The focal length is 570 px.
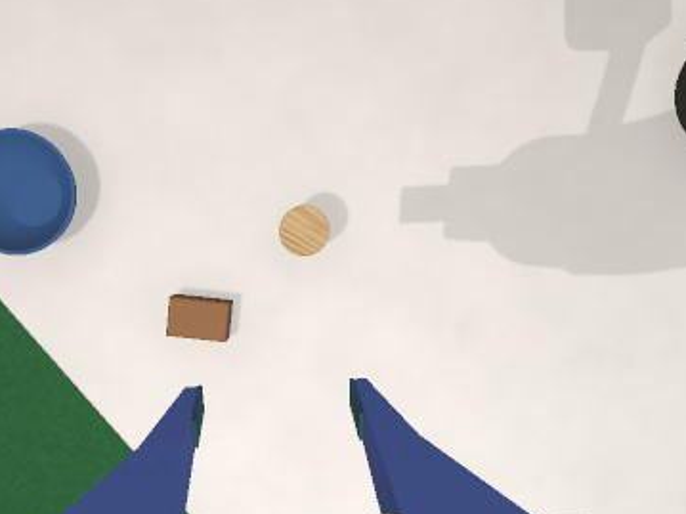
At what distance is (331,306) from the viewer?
1.468 ft

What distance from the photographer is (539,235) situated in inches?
18.09

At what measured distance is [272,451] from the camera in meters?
0.446

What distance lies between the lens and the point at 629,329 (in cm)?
46.7

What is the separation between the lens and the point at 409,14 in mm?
448

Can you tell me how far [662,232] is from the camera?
467mm

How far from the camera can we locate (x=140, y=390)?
43.6 centimetres

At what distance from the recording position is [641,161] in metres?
0.464

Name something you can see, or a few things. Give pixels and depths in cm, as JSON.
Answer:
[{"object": "bowl", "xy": [14, 192], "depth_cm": 42.1}, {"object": "cylinder", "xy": [304, 230], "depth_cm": 39.6}, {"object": "block", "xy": [199, 318], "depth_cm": 41.4}]

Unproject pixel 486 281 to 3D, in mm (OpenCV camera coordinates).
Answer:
(107, 22, 457)
